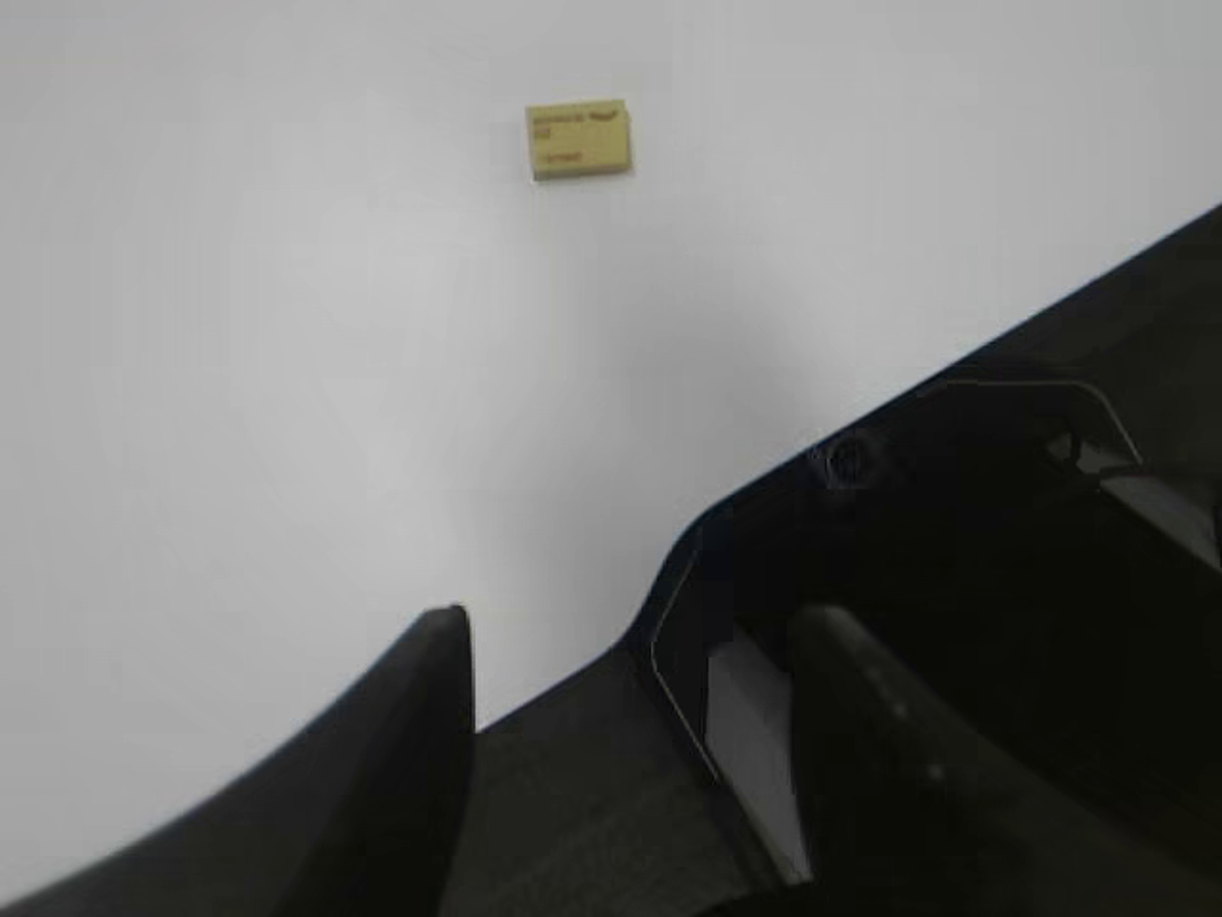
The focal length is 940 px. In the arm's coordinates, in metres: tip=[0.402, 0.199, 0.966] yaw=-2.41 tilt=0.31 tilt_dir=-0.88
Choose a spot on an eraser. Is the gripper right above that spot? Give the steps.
Eraser: at (577, 140)
Where the gripper would land: (612, 487)
Offset right in the picture ≈ -0.012 m
Offset up in the picture ≈ 0.112 m
Picture right, in the arm's axes = (cos(yaw), sin(yaw)) = (cos(-2.41), sin(-2.41)) = (-0.744, -0.668)
Picture up, in the arm's axes = (-sin(yaw), cos(yaw)) = (0.668, -0.744)
Move = offset right × picture right + offset up × picture up = -0.012 × (-0.744, -0.668) + 0.112 × (0.668, -0.744) = (0.084, -0.075) m
New position = tip + move = (0.402, 0.199) + (0.084, -0.075) = (0.486, 0.124) m
Distance to move = √(0.084² + (-0.075)²) = 0.113 m
Lined up (within 0.02 m)? 0.113 ≥ 0.02, so no
